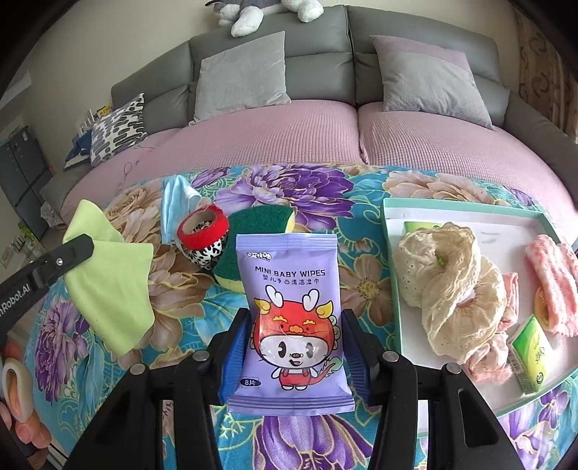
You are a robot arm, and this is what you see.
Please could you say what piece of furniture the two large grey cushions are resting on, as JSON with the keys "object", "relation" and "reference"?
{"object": "two large grey cushions", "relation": "on", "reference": "sofa"}
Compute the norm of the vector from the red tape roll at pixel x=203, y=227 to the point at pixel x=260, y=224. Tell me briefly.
About 6.1 cm apart.
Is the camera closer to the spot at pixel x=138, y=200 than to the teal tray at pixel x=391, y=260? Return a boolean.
false
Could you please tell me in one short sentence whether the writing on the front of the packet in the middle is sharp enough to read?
Yes, the large lettering on the packet is sharp enough to read.
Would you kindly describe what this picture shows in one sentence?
Black gripper jaws reach towards a living-room table with a floral cloth, where various household items and a tray are laid out in front of a sofa with cushions.
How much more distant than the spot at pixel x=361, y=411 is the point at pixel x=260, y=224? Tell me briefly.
The point at pixel x=260, y=224 sits 9.4 cm further back.
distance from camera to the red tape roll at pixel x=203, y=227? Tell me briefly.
Looks like 22.2 cm.
